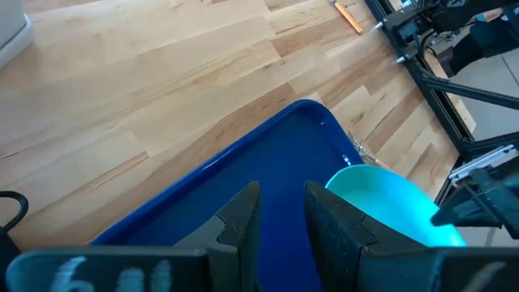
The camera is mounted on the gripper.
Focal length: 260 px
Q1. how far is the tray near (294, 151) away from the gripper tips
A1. 348mm

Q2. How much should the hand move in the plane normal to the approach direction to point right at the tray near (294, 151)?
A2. right 46mm and down 105mm

